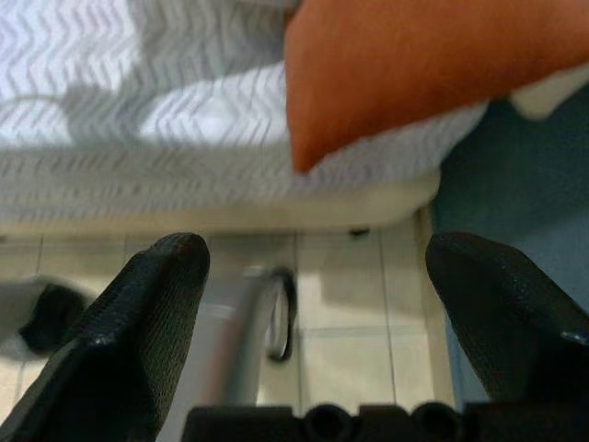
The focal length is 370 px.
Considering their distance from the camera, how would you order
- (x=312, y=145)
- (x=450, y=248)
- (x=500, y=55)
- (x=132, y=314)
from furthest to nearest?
(x=312, y=145) → (x=500, y=55) → (x=450, y=248) → (x=132, y=314)

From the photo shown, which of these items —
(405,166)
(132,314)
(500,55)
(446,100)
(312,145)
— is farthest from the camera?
(405,166)

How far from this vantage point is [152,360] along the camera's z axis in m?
0.066

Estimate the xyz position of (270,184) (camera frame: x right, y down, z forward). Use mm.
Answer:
(-32, -43, 488)

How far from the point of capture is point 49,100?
378 millimetres

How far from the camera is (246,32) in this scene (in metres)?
0.384

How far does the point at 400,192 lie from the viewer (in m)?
0.551

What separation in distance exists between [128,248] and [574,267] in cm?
75.0

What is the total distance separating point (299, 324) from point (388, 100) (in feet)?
1.877

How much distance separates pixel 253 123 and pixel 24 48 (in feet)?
0.826

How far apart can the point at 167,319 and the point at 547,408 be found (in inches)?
2.50

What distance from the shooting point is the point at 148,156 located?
0.414 meters

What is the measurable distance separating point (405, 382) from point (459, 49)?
2.196 ft

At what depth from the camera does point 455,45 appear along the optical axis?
0.221 metres

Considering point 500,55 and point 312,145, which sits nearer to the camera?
point 500,55

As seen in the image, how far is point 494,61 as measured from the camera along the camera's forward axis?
0.218 m

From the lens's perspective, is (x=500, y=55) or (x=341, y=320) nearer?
(x=500, y=55)

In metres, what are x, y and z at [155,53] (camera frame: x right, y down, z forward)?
(-0.144, -0.169, 0.383)

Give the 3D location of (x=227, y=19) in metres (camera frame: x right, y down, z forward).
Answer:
(-0.070, -0.206, 0.387)

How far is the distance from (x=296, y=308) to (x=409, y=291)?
9.25 inches

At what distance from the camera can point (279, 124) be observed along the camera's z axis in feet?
1.240

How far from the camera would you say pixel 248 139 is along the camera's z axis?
0.388m

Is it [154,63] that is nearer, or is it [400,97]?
[400,97]
